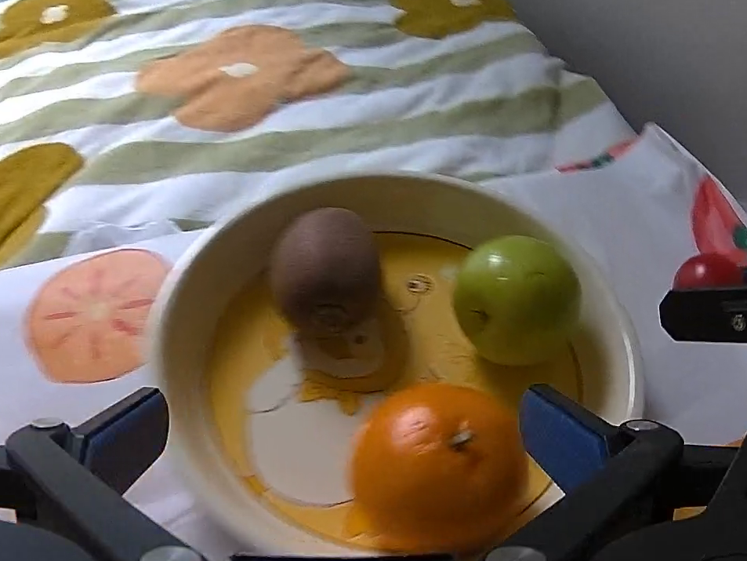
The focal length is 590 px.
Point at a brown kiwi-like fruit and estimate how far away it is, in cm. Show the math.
Position in the image: (324, 264)
Edge pixels: (298, 217), (352, 325)
Apparent span = sqrt((352 - 298)**2 + (325 - 217)**2) = 121 px
Physical span ~ 5.5 cm
Depth = focal length * physical span / apparent span = 590 * 5.5 / 121 = 26.8 cm
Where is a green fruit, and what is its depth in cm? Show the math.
Position in the image: (516, 292)
Edge pixels: (516, 235), (516, 365)
Apparent span = 365 - 235 = 130 px
Physical span ~ 5.3 cm
Depth = focal length * physical span / apparent span = 590 * 5.3 / 130 = 24.1 cm
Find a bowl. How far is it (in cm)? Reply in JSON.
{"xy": [212, 359], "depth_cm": 24.9}
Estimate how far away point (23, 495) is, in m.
0.086
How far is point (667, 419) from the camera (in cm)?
23.7
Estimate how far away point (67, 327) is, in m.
0.268
